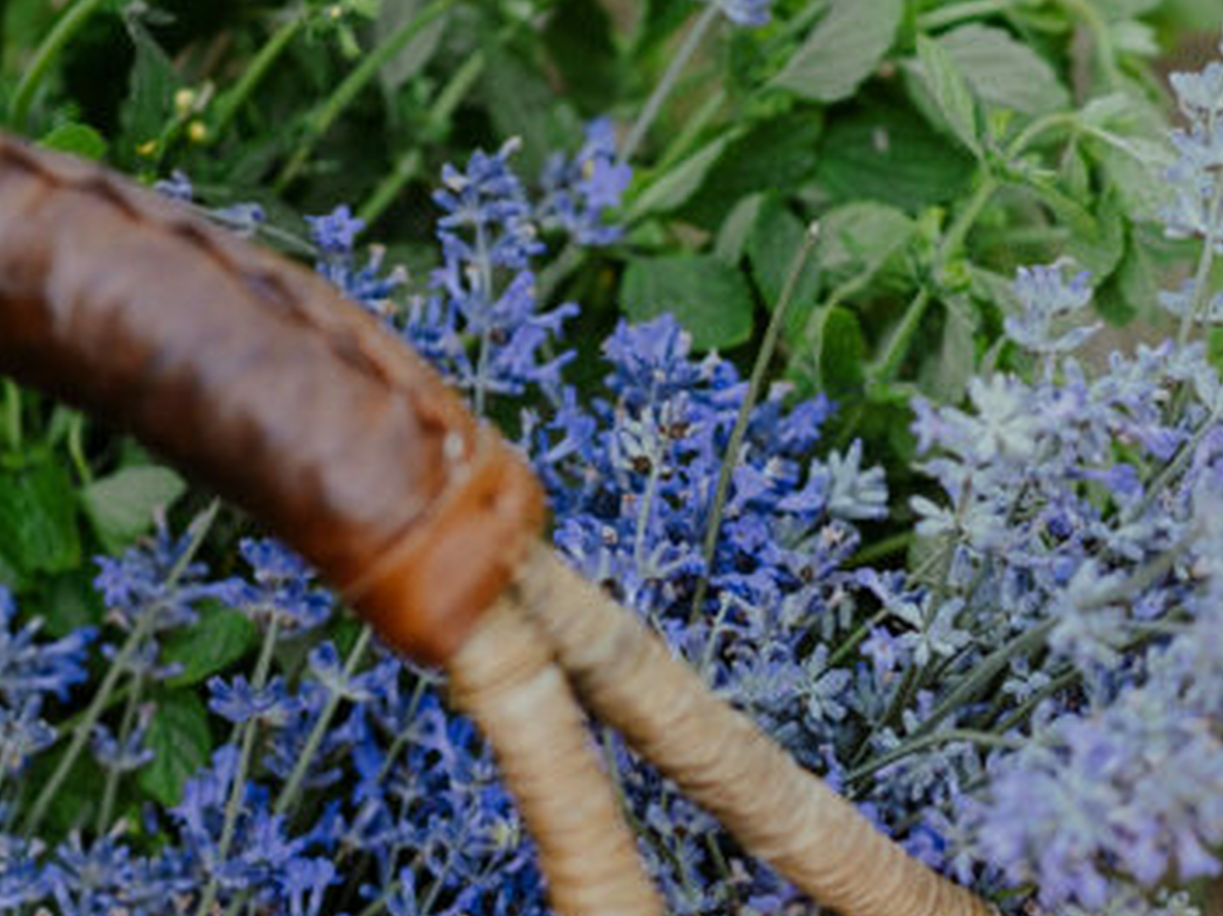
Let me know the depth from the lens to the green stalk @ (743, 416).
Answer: 71.1 cm
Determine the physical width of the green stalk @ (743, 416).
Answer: 0.3 cm
